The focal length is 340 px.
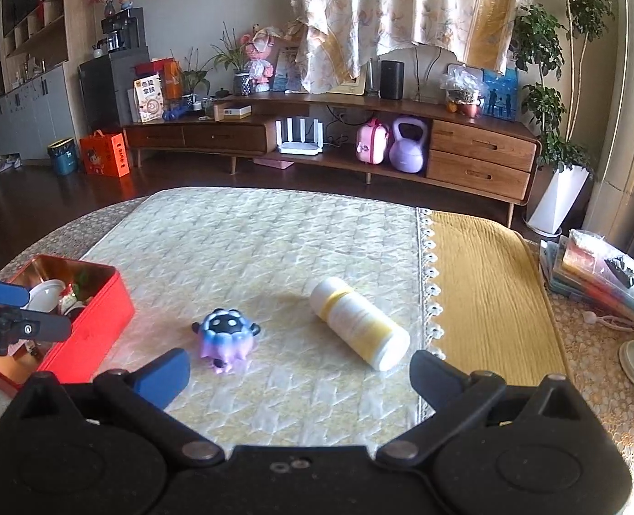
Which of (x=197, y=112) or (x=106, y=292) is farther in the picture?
(x=197, y=112)

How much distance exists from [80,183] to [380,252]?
8.205 feet

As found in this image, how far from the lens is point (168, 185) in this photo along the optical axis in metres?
1.872

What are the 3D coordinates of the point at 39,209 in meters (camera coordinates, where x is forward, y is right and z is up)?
(1.793, -1.941, 0.371)

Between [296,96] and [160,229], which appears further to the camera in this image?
[296,96]

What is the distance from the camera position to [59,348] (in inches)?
9.44

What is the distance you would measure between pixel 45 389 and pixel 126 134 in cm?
248.9

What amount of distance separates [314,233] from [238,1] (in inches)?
74.78

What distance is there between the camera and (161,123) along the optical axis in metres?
1.869

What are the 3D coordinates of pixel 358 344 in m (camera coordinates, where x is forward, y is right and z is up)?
(0.300, 0.038, -0.078)

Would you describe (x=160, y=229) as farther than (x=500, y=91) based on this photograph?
No

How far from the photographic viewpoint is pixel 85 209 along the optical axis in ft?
5.632

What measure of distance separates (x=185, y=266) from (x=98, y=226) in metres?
0.270

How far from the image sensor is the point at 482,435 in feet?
0.180

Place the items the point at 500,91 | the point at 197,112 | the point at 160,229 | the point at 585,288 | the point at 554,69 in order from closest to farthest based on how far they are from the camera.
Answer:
the point at 585,288, the point at 160,229, the point at 554,69, the point at 500,91, the point at 197,112

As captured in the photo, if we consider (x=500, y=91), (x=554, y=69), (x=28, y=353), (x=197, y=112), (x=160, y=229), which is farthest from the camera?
(x=197, y=112)

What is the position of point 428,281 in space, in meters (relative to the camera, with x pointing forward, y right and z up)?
(0.417, 0.143, -0.029)

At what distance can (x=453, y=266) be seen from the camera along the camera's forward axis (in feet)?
1.451

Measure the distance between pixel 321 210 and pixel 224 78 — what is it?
5.958 ft

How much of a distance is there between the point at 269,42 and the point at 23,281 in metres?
1.830

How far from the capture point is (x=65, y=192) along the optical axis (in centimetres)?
194.6

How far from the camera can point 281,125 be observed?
1.769 metres

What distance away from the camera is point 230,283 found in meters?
0.410
